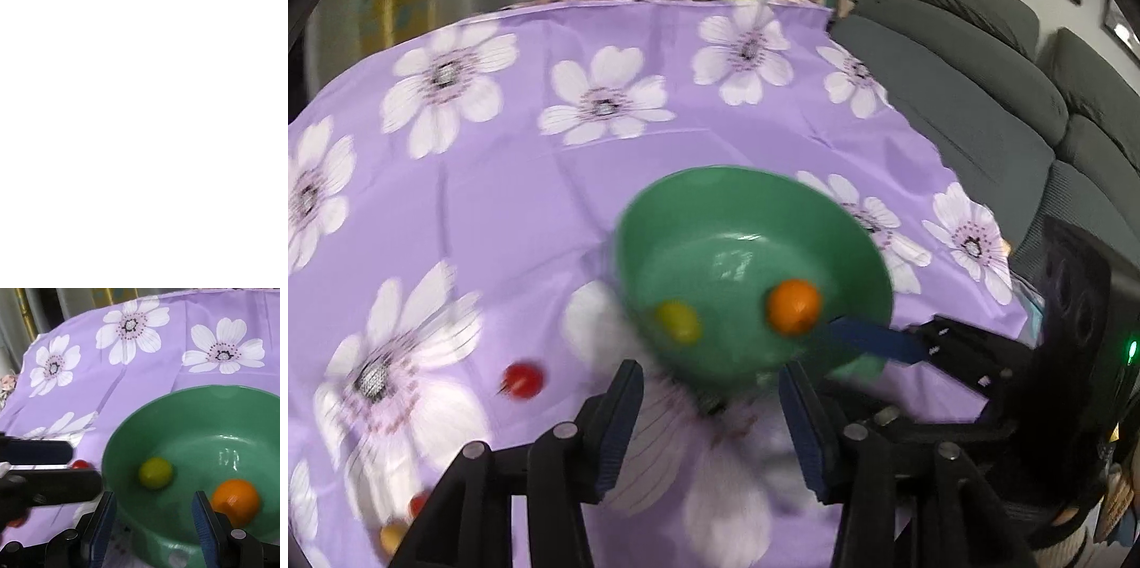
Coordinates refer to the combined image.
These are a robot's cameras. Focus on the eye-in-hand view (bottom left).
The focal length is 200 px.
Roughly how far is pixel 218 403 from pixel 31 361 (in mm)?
772

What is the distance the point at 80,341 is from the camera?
65.0 centimetres

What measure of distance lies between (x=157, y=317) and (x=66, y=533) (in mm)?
627

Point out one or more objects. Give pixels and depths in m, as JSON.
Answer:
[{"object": "orange fruit", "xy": [236, 498], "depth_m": 0.146}, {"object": "green bowl", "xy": [222, 401], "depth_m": 0.242}, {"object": "yellow-green fruit", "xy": [155, 473], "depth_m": 0.212}]

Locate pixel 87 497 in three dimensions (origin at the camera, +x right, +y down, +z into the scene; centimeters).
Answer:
(-2.8, 3.6, 9.9)

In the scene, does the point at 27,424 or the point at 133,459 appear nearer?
the point at 133,459

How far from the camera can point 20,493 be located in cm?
7.1

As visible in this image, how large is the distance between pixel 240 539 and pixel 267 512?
0.134m

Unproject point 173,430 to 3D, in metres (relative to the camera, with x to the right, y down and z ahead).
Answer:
(0.043, 0.003, 0.262)

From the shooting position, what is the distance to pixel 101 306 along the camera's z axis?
97.1cm

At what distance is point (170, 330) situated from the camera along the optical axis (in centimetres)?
55.4

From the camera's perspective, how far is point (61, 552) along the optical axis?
0.063 meters

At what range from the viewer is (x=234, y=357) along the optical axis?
511mm

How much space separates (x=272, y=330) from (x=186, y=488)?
536 mm

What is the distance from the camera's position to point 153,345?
0.577m

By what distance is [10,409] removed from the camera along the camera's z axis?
648 millimetres

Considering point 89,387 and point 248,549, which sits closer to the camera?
point 248,549

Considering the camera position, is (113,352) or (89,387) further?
(113,352)
